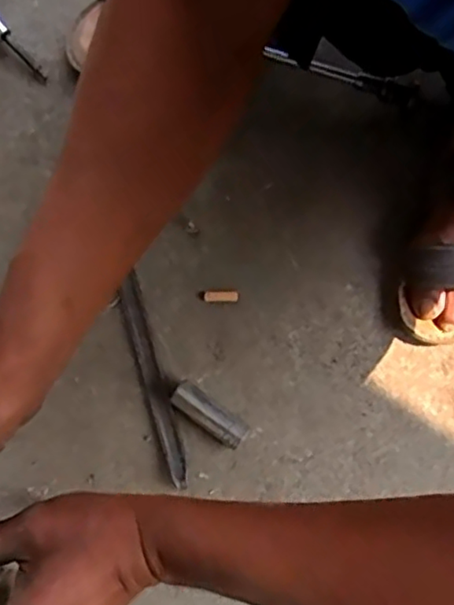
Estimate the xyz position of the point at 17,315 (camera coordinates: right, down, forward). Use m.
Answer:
(-0.111, 0.007, 0.333)

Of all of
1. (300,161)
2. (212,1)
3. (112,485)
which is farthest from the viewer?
(300,161)

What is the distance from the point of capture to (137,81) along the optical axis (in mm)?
336

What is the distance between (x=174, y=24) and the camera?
0.33 m

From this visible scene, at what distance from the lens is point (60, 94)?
26.57 inches

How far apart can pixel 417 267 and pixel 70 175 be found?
14.95 inches

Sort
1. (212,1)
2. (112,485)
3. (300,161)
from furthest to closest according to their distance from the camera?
(300,161) → (112,485) → (212,1)

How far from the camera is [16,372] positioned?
33.2cm

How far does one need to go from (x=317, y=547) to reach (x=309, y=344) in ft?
1.07

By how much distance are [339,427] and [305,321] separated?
10.8cm

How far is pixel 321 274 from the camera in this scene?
640mm

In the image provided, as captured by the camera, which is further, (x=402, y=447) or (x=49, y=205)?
(x=402, y=447)

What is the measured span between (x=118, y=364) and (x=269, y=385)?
150mm

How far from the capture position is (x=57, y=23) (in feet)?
2.25

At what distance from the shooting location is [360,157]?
655mm

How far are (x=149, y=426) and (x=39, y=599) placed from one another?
28.2 centimetres

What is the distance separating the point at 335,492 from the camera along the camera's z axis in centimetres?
59.4

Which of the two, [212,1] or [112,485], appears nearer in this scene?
[212,1]

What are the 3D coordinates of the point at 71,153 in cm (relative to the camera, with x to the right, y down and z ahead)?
(-8.5, -8.2, 34.3)

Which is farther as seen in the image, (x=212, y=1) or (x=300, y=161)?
(x=300, y=161)

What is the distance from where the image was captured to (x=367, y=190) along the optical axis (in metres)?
0.64

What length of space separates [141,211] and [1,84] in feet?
1.32

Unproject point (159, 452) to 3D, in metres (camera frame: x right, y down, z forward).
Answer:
(-0.064, 0.142, 0.599)
